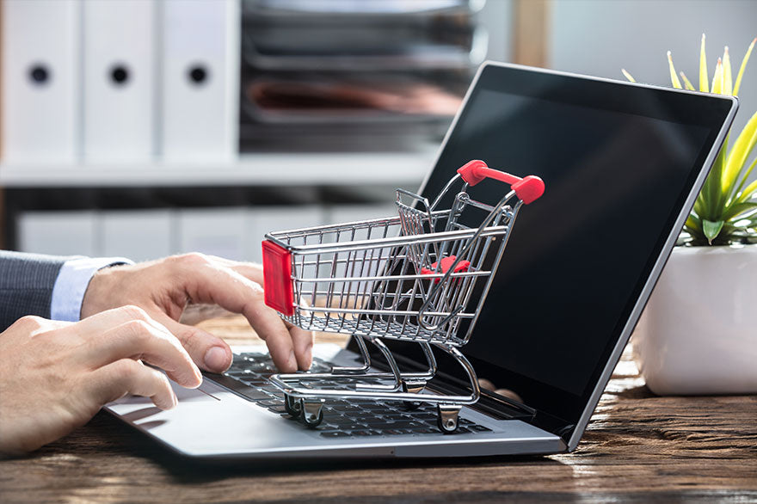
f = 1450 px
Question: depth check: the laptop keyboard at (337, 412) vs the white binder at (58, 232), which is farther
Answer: white binder

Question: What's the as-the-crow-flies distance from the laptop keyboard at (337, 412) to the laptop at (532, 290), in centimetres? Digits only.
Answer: 12.4

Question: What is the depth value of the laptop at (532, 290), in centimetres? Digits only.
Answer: 73.1

